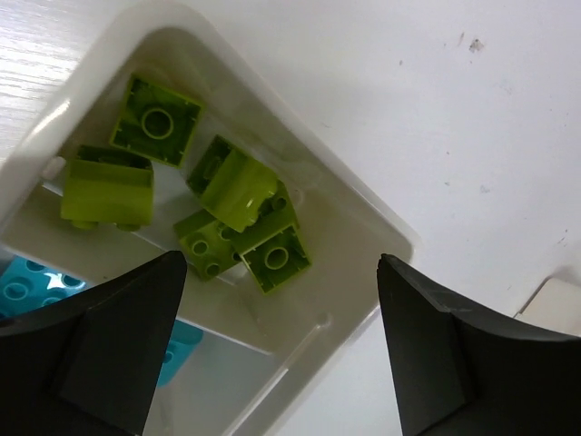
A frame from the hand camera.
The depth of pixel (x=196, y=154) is 18.9 centimeters.
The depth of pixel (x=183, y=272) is 15.1 centimeters.
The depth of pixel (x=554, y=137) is 31.5 centimeters.
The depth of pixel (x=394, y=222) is 14.8 centimeters.
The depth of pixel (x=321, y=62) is 20.1 centimeters.
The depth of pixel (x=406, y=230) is 15.2 centimeters.
